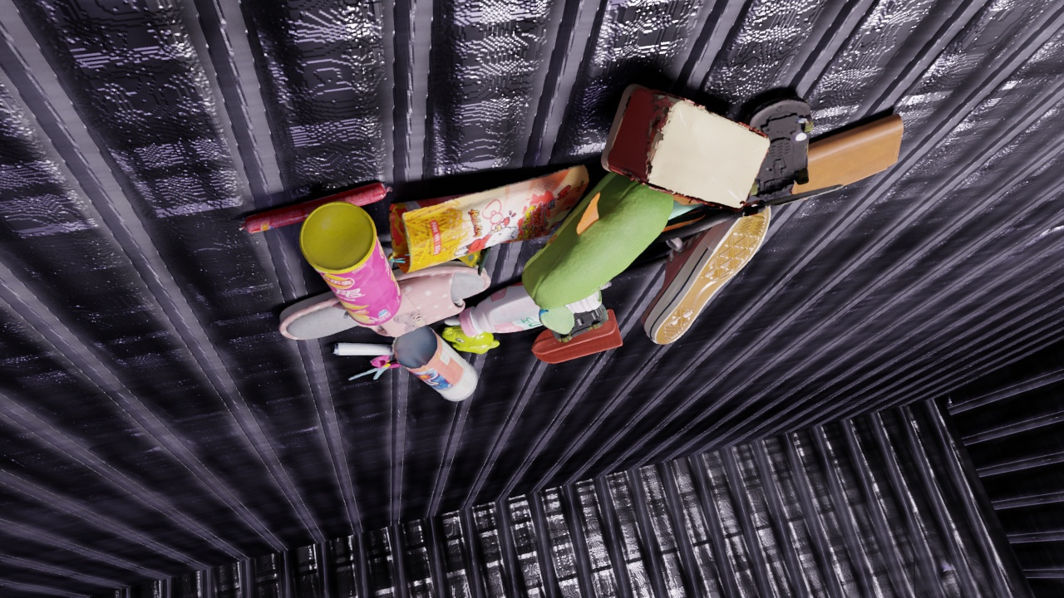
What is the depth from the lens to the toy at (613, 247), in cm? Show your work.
Edge pixels: (542, 322), (671, 195)
Physical span parallel to the image plane ≈ 20.0 cm
Apparent span = √((671 − 542)² + (322 − 195)²) = 181 px
Focal length ≈ 760 px
Distance from the camera = focal length × physical span ÷ apparent span = 760 × 20.0 ÷ 181 = 84.0 cm
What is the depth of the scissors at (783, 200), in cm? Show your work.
Edge pixels: (656, 239), (842, 184)
Physical span parallel to the image plane ≈ 23.1 cm
Apparent span = √((842 − 656)² + (239 − 184)²) = 194 px
Distance from the camera = focal length × physical span ÷ apparent span = 760 × 23.1 ÷ 194 = 90.5 cm
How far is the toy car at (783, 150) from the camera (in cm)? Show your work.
Edge pixels: (780, 99), (782, 192)
Physical span parallel to the image plane ≈ 10.1 cm
Apparent span = √((782 − 780)² + (192 − 99)²) = 93 px
Distance from the camera = focal length × physical span ÷ apparent span = 760 × 10.1 ÷ 93 = 82.5 cm
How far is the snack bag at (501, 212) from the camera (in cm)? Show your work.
Edge pixels: (391, 236), (582, 196)
Physical span parallel to the image plane ≈ 21.1 cm
Apparent span = √((582 − 391)² + (236 − 196)²) = 195 px
Distance from the camera = focal length × physical span ÷ apparent span = 760 × 21.1 ÷ 195 = 82.2 cm
